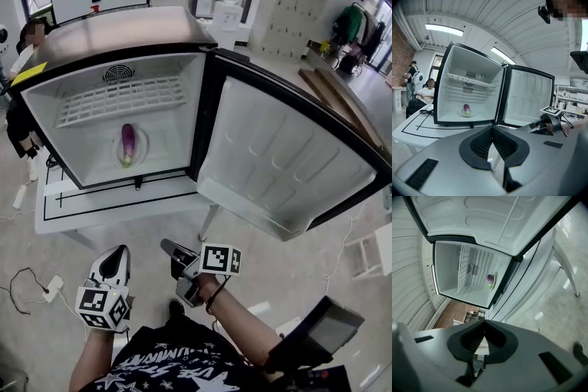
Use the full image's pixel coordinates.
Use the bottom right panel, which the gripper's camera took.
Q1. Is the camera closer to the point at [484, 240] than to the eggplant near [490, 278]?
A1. yes

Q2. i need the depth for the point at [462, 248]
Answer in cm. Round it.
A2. about 24cm

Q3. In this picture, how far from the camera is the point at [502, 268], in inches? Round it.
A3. about 12in

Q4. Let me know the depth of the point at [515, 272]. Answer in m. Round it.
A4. about 0.27m

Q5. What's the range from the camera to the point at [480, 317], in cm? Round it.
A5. about 268cm

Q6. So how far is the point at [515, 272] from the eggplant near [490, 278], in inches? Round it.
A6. about 7in

